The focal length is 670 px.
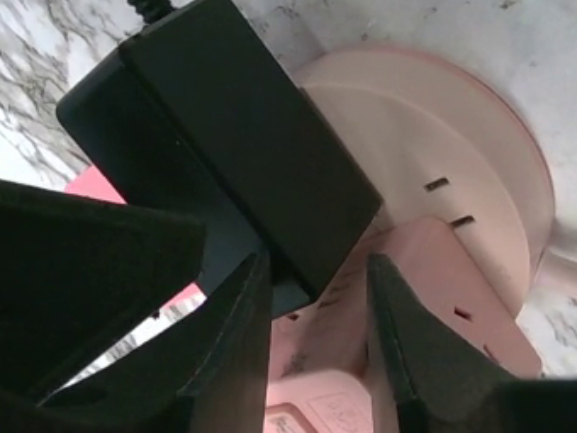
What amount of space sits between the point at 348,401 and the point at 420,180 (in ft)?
0.204

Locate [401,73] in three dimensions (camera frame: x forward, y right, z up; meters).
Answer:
(0.172, 0.030, 0.038)

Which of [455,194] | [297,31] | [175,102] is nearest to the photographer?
[175,102]

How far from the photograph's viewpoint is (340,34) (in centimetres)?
19.8

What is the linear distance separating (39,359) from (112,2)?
6.12 inches

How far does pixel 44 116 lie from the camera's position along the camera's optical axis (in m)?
0.293

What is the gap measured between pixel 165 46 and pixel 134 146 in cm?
2.3

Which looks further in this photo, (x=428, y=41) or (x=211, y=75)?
(x=428, y=41)

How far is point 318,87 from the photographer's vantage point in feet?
0.553

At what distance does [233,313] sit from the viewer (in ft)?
0.355

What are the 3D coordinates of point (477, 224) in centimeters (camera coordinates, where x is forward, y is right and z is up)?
(17.4, 5.1, -0.2)

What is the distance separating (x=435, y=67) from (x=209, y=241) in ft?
0.252

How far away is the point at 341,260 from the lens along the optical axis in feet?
0.538

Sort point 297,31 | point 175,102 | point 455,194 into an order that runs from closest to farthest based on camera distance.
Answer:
1. point 175,102
2. point 455,194
3. point 297,31

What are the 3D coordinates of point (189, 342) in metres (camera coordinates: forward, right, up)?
(0.096, -0.014, -0.018)

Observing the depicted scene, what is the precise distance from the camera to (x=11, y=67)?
0.940 feet

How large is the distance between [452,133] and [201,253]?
0.070 meters

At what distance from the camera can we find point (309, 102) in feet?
0.557

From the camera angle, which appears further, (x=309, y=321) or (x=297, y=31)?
(x=297, y=31)

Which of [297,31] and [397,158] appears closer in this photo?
[397,158]

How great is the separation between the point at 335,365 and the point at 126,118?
0.070 metres

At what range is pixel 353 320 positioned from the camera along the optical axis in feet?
0.509

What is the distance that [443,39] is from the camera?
18.2cm
